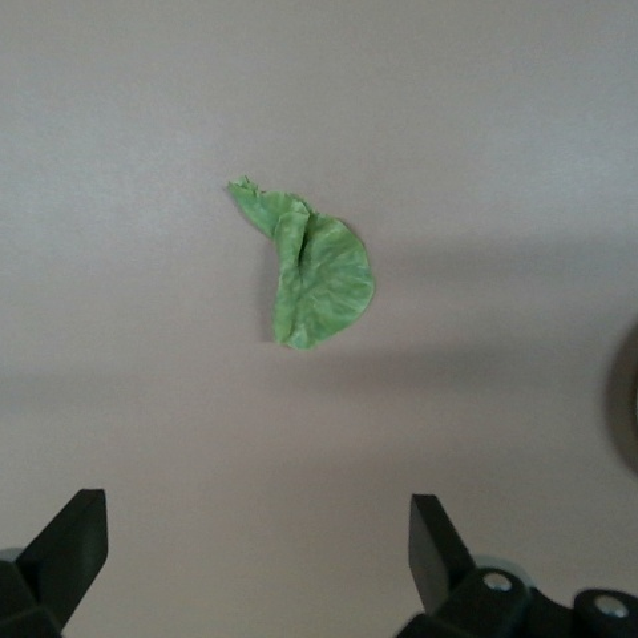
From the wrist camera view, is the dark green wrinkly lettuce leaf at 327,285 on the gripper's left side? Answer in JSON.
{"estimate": false}
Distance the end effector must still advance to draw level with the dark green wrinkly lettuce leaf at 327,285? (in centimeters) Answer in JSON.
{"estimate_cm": 25.7}
